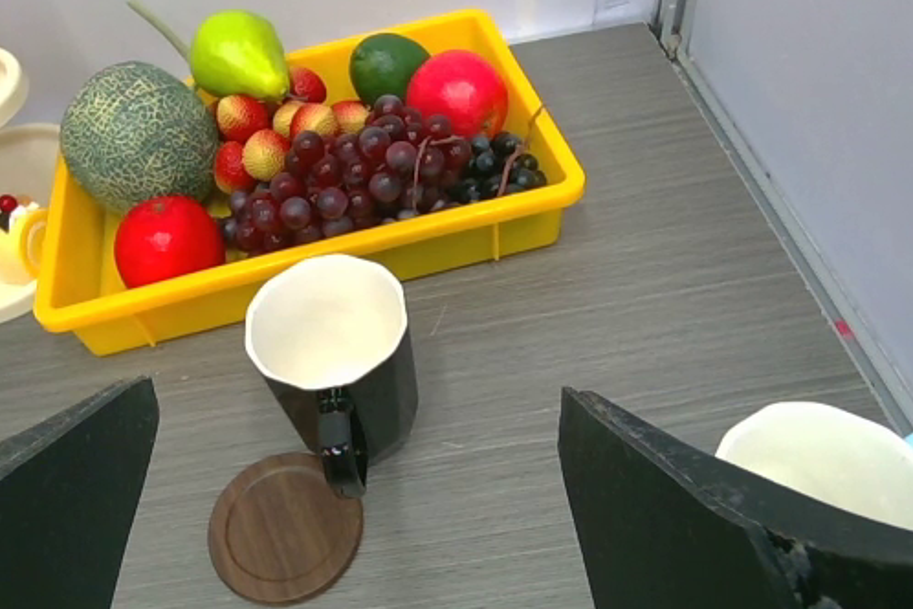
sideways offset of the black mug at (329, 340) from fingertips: 0.017 m to the left
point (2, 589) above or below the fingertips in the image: Below
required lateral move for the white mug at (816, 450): Right
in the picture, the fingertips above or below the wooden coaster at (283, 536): Above
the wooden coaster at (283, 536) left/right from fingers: 0.044 m to the left
